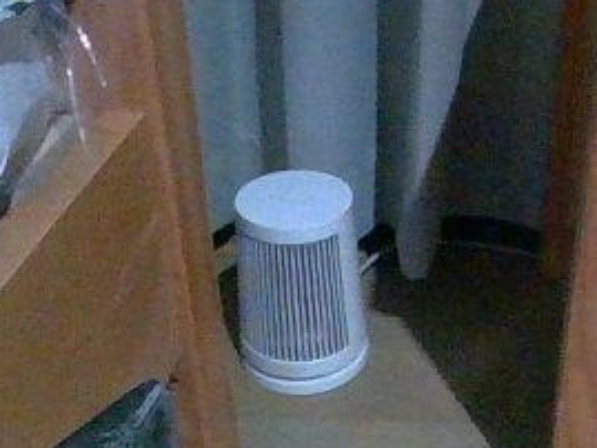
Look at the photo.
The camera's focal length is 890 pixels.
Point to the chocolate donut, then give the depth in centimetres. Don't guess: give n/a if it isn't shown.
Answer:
n/a
